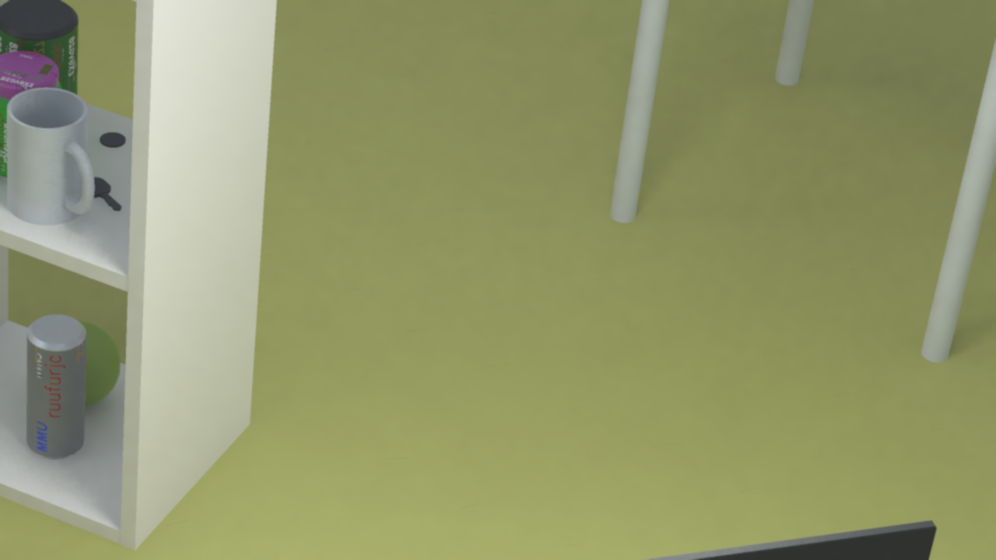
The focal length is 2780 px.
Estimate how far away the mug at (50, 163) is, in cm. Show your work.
True size ≈ 11.8 cm
Edge pixels: (50, 88), (50, 225)
Apparent size = 225 - 88 = 137 px
Distance from the camera = focal length * true size / apparent size = 2780 * 11.8 / 137 = 239.4 cm
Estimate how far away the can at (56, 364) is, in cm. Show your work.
True size ≈ 13.9 cm
Edge pixels: (56, 314), (56, 458)
Apparent size = 458 - 314 = 144 px
Distance from the camera = focal length * true size / apparent size = 2780 * 13.9 / 144 = 268.3 cm
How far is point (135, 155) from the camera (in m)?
2.271
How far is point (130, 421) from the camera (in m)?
2.430
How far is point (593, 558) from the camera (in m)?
2.567
